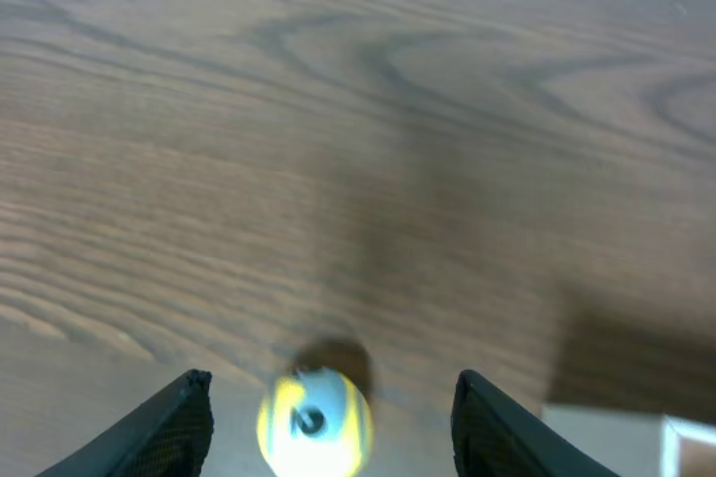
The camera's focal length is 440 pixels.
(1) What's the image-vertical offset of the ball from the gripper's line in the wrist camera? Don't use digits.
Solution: down nine centimetres
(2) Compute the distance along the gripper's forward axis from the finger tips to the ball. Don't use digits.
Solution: seven centimetres
